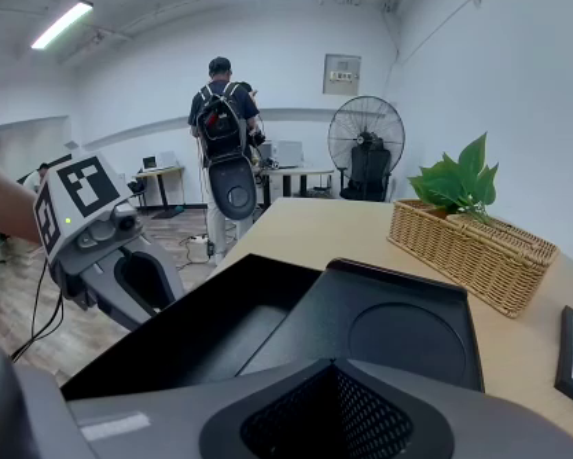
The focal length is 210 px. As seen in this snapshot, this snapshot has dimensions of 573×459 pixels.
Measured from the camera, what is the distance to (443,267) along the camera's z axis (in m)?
0.292

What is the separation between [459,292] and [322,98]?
11.567ft

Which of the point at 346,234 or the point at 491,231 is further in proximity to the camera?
the point at 346,234

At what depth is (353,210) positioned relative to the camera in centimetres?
65.4

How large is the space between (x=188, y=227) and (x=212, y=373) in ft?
10.711

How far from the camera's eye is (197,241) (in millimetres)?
2473

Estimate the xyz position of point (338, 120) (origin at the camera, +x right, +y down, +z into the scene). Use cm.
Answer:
(55.4, -128.9, 227.8)

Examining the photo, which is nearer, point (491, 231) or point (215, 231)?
point (491, 231)

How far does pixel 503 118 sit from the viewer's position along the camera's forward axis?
2.114ft

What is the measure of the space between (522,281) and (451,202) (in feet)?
0.648

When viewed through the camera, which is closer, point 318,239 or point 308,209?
point 318,239

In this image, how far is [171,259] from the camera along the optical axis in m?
0.245

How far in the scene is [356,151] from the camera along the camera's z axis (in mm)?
2354

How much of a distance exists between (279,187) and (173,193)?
7.473ft

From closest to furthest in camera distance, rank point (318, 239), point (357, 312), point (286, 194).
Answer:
1. point (357, 312)
2. point (318, 239)
3. point (286, 194)

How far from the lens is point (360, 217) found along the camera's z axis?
58.8cm

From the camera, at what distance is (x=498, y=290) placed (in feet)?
0.629

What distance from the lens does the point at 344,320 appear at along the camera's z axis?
0.449 ft

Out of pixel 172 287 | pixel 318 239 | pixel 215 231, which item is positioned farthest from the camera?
pixel 215 231

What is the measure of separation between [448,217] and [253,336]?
348 millimetres

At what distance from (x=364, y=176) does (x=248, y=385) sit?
266.0 centimetres

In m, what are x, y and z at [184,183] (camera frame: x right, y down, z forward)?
(-1.872, -0.861, 3.816)

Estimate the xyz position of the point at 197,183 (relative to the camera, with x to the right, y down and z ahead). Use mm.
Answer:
(-1613, -839, 3774)
